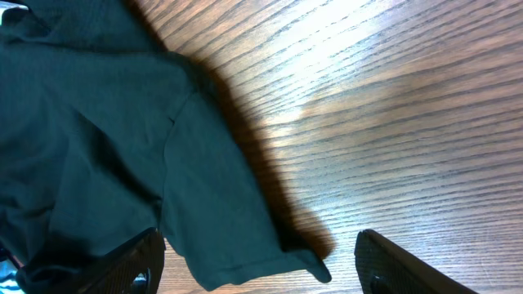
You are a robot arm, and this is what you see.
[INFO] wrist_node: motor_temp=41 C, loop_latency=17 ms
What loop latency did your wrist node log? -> The wrist node logged a loop latency of 17 ms.
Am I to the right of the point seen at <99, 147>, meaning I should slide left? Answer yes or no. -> Yes.
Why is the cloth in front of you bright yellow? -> The cloth isn't bright yellow; it's dark, close to black.
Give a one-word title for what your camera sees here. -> Fabric
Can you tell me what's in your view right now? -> A dark, crumpled piece of cloth lies on a brown wood-grain surface, with two black gripper fingers at the bottom edge.
